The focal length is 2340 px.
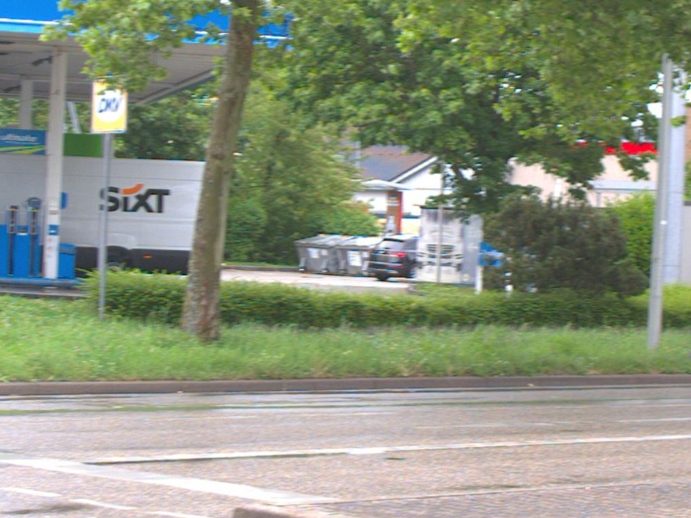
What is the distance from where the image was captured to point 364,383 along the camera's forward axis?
27916mm

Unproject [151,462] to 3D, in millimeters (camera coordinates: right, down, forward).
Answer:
(-1371, 1430, 16487)

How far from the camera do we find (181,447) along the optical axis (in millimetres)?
17733

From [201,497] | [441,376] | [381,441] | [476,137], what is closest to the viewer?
[201,497]

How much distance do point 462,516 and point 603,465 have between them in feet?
16.1

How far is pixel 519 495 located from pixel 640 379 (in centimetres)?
1731

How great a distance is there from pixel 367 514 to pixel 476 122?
43.9 m

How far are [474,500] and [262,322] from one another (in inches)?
656

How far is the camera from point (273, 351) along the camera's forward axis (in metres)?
27.7

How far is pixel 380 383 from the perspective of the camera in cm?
2804

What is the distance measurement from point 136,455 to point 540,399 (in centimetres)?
996

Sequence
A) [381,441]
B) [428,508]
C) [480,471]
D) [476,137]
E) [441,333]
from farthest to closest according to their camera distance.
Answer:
[476,137] > [441,333] > [381,441] > [480,471] > [428,508]

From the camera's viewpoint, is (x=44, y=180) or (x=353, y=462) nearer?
(x=353, y=462)

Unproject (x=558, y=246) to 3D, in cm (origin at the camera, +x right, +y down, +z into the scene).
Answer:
(361, -22, 4000)

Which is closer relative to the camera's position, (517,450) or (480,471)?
(480,471)

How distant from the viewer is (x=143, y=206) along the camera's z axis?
46.0 m

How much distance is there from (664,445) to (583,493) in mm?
5797

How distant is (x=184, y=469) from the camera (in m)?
16.0

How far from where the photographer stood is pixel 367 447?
18.4 meters

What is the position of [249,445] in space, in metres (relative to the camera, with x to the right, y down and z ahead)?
(-0.76, 1.47, 18.58)

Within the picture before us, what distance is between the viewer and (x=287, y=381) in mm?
27234

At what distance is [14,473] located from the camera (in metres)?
15.2

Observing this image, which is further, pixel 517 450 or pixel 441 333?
pixel 441 333
